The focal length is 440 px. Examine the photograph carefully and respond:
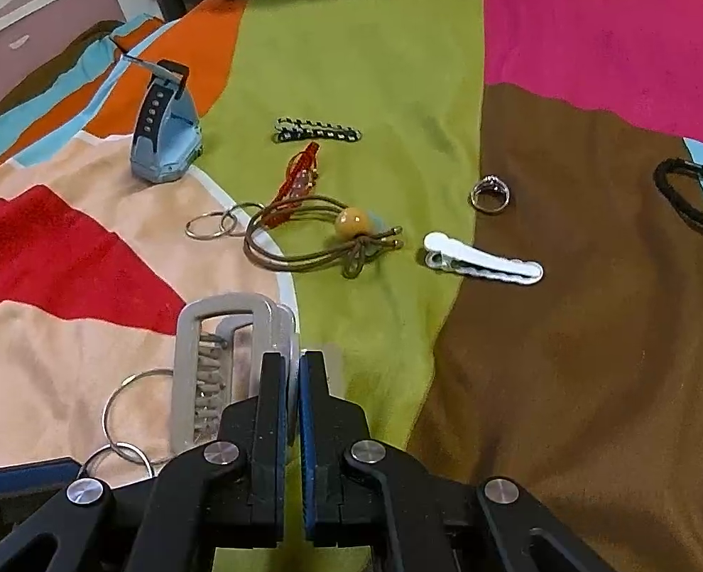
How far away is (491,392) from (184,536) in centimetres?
10.7

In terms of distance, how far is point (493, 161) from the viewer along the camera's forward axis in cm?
22.5

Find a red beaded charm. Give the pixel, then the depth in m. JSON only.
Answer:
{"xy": [297, 183], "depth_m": 0.247}

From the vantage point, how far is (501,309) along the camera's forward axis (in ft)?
0.54

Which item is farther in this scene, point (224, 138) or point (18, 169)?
point (18, 169)

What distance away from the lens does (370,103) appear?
278 mm

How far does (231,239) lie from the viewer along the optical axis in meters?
0.22

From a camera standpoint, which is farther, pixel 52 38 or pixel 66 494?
pixel 52 38

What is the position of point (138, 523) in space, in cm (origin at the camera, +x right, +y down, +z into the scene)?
(-3.5, 4.3, 6.2)

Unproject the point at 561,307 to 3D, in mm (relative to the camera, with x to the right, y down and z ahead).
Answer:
(81, 9, 154)

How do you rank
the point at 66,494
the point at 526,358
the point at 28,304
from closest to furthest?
1. the point at 66,494
2. the point at 526,358
3. the point at 28,304

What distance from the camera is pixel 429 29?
10.61 inches

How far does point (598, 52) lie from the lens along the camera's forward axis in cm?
22.9

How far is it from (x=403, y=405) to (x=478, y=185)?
0.425ft

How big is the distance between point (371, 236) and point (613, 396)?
12.7 centimetres

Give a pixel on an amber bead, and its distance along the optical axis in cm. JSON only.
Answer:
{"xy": [353, 222], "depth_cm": 20.3}

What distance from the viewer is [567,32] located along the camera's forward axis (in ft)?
0.78

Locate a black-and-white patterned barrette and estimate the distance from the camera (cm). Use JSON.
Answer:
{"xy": [316, 132], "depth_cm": 27.2}

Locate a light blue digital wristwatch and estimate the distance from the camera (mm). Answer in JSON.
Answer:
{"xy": [162, 141], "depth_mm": 249}

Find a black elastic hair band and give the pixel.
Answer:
(699, 196)

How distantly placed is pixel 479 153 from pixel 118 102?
0.32 meters

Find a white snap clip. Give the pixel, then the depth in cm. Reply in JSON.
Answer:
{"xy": [482, 261], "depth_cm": 18.2}

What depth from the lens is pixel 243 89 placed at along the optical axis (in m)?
0.31
